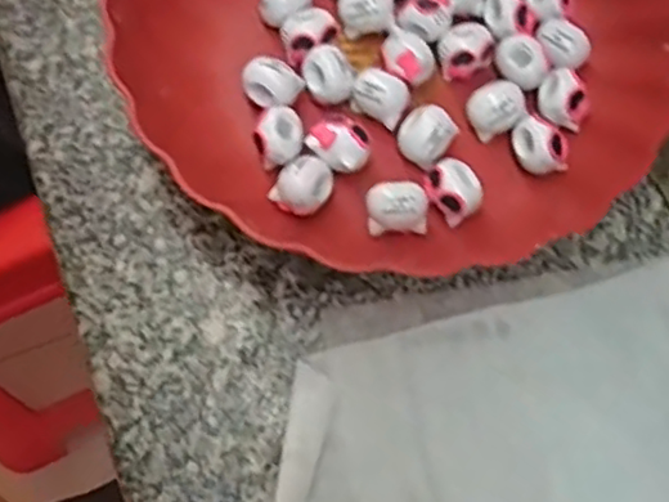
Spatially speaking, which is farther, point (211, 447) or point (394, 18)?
point (394, 18)

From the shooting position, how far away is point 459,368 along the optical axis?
0.306 metres

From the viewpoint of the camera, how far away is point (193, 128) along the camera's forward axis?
0.329 meters

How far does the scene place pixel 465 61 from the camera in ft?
1.113

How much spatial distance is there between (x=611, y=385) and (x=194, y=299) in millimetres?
176

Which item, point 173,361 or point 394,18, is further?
point 394,18

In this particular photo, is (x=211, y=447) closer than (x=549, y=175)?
Yes

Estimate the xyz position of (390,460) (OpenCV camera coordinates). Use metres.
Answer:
(0.022, 0.082, 0.294)

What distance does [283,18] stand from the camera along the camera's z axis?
34.2 cm

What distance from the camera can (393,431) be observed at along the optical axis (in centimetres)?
29.6

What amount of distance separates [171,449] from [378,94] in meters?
0.172

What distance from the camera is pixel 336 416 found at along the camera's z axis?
0.973 ft

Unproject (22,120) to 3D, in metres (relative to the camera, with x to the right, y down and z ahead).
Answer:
(-0.143, -0.060, 0.344)

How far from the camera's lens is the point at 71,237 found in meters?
0.324

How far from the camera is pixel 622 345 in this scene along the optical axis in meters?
0.306

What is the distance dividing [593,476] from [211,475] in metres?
0.150

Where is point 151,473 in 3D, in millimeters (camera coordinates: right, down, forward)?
(-72, 87, 293)

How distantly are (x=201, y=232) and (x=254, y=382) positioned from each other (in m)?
0.070

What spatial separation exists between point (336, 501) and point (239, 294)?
94mm

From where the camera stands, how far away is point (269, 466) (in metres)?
0.295

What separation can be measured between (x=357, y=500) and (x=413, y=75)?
186 millimetres
